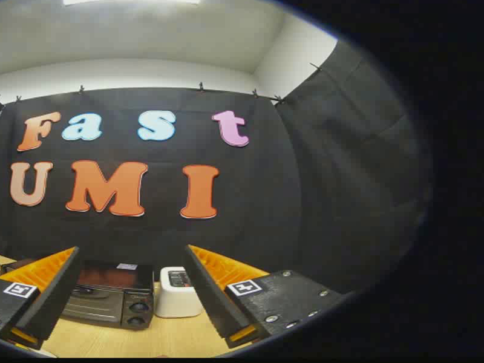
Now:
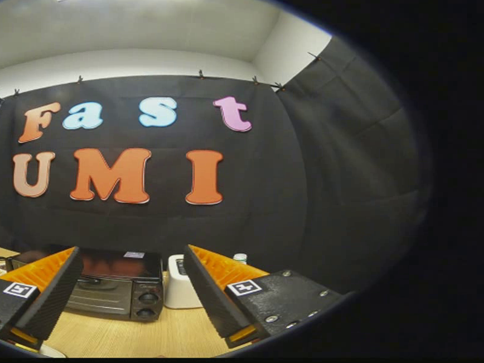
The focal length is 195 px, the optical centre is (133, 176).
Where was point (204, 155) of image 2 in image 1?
[200, 169]
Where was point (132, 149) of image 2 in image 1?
[129, 163]
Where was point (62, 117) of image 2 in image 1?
[61, 127]
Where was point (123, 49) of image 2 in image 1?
[125, 60]
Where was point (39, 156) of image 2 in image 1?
[36, 165]
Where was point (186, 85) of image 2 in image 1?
[186, 98]
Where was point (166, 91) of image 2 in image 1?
[165, 104]
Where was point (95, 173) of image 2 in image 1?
[92, 185]
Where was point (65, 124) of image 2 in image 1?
[64, 135]
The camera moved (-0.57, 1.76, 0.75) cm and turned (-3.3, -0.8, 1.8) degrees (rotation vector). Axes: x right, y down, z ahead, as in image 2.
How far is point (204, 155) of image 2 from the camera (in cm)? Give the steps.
Same point in image 1: (200, 169)
Lens distortion: too large to triangulate
Estimated depth ≈ 89.1 cm
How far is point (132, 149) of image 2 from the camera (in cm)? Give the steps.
Same point in image 1: (129, 163)
Lens distortion: small
With the camera's turn undone = (129, 163) rotated by (3.3, 0.8, -1.8) degrees = (131, 152)
Shift in y = 152 - 149 = 3 px, too small to triangulate
Estimated depth ≈ 94.8 cm
